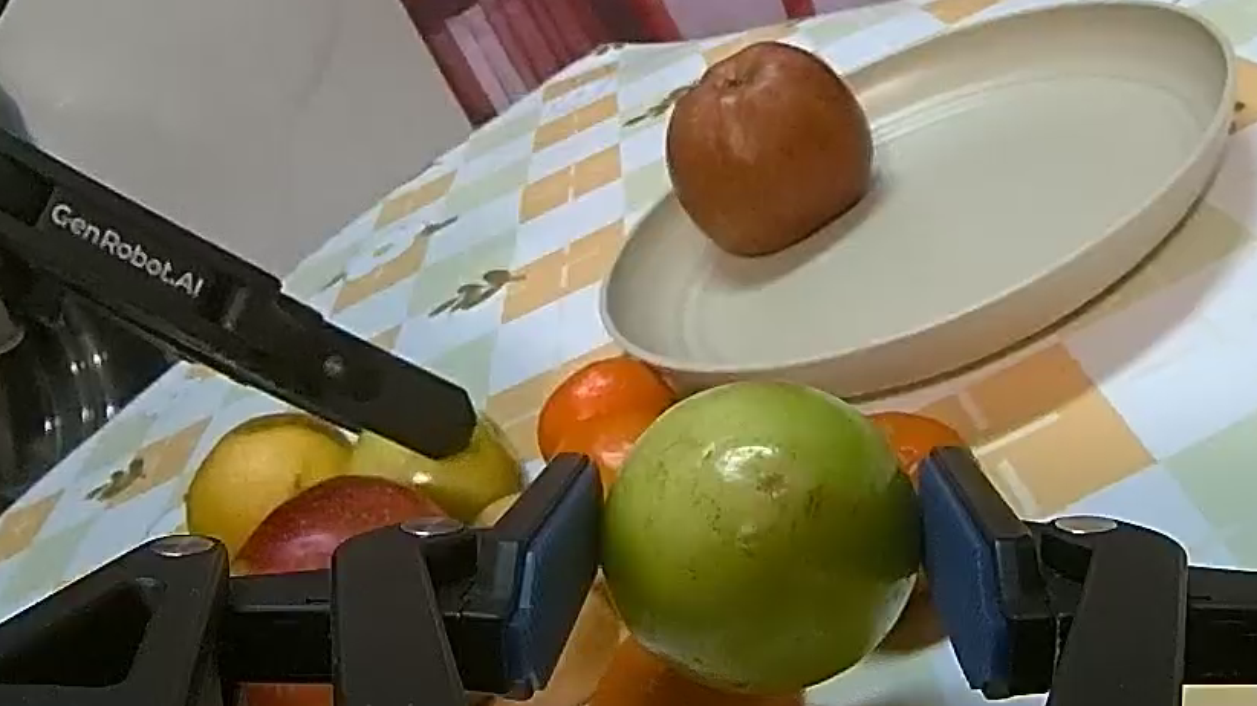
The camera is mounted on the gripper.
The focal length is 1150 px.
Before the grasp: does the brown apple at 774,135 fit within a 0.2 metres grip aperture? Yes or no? yes
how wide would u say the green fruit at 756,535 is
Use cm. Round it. I'd estimate 4 centimetres.
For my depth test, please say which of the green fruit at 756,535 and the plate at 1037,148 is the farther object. The plate is the farther one.
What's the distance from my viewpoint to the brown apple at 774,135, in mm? I'd say 345 millimetres.
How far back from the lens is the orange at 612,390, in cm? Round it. That's 27 centimetres.
